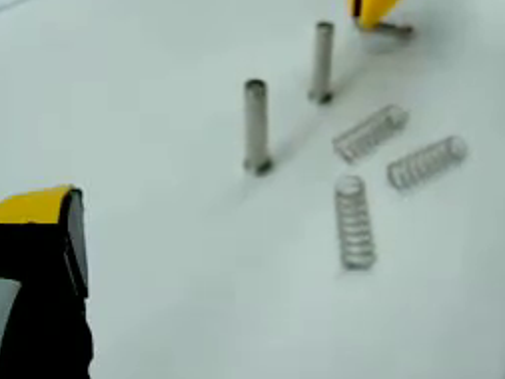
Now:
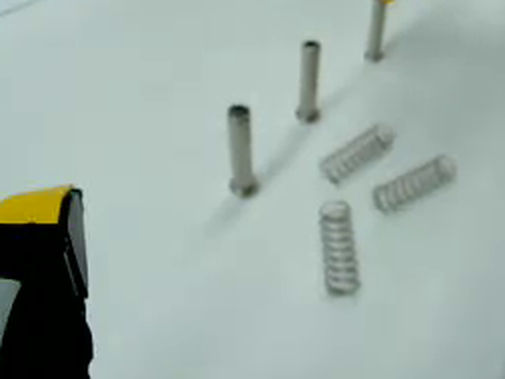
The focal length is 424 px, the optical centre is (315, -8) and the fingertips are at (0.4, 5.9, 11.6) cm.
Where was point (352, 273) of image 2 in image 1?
[367, 248]
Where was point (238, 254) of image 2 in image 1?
[252, 229]
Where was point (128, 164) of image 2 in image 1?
[139, 146]
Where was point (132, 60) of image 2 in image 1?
[142, 47]
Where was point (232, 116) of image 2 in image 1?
[248, 91]
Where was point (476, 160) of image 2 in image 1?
[486, 142]
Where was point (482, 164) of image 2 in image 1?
[492, 146]
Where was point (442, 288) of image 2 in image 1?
[455, 263]
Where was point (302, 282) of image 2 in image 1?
[316, 257]
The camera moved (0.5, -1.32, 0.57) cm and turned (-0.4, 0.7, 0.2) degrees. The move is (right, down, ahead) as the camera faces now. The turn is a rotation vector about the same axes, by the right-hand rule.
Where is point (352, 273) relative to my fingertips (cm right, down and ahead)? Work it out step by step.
In image 1: (367, 248)
Lens distortion: too large to triangulate
Estimated depth ≈ 17.1 cm
Right of the camera ≈ 1.8 cm
Down from the camera ≈ 13.6 cm
Offset = (right, down, depth) - fingertips = (1.8, 13.6, 17.1) - (0.4, 5.9, 11.6) = (1.4, 7.7, 5.5) cm
If I closed now, would that point be between the fingertips? no
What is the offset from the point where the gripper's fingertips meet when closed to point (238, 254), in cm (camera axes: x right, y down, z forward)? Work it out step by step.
In image 1: (252, 229)
Lens distortion: too large to triangulate
Estimated depth ≈ 17.9 cm
Right of the camera ≈ -3.8 cm
Down from the camera ≈ 13.0 cm
Offset = (right, down, depth) - fingertips = (-3.8, 13.0, 17.9) - (0.4, 5.9, 11.6) = (-4.2, 7.1, 6.3) cm
If I closed now, would that point be between the fingertips? no
